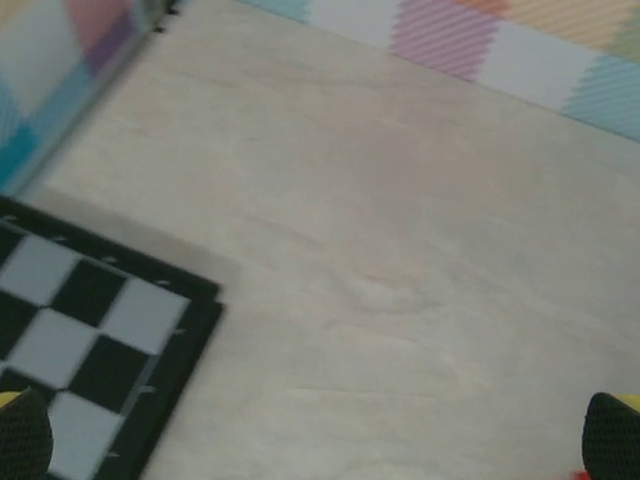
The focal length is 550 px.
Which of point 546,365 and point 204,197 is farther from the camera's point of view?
point 204,197

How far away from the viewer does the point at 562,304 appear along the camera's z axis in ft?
1.403

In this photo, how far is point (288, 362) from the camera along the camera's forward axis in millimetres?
387

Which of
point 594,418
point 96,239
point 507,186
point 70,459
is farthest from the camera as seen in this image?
point 507,186

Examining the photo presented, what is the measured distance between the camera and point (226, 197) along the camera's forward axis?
1.454ft

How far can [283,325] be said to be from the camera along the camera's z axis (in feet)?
1.309

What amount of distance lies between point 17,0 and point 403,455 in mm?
442

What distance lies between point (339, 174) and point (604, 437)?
38.5 centimetres

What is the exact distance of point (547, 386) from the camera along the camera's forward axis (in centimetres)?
39.7

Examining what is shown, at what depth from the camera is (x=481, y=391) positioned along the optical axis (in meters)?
0.391

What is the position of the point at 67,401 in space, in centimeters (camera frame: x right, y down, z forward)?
(-14.9, 9.5, 32.1)

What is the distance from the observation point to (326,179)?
46.1 cm

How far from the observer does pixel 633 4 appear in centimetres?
41.1

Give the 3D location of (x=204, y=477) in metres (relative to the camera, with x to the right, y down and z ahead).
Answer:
(-0.073, 0.150, 0.348)

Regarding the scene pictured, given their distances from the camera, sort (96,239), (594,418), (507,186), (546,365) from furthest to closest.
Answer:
(507,186), (546,365), (96,239), (594,418)

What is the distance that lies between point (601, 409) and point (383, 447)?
0.297m

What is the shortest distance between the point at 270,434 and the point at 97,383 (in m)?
0.115

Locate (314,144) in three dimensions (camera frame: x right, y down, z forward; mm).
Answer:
(-5, -83, 476)

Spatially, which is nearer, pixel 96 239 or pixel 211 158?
pixel 96 239

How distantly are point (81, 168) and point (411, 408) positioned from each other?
0.319 meters

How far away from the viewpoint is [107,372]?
331mm

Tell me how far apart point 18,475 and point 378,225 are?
374mm

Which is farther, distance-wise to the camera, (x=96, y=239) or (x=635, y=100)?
(x=635, y=100)
